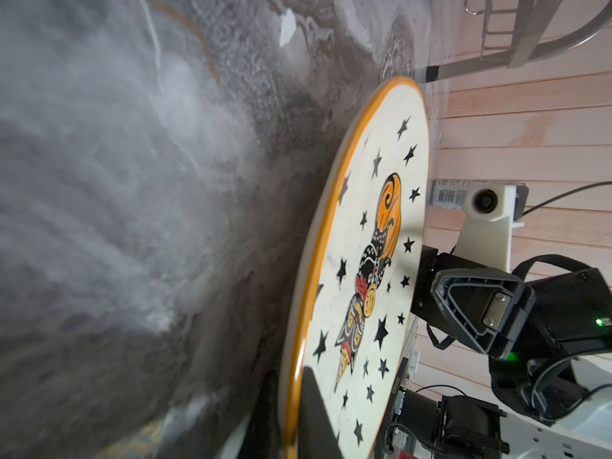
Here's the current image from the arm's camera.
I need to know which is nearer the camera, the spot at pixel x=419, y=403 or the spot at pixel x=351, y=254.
the spot at pixel x=351, y=254
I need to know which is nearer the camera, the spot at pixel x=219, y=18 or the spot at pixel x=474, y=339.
the spot at pixel x=219, y=18
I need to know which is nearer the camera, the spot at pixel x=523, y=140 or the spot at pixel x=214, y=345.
the spot at pixel x=214, y=345
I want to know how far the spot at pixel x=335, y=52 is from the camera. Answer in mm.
around 115mm
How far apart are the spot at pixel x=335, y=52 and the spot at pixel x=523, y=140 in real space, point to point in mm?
around 673mm
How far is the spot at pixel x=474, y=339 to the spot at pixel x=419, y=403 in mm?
around 285mm
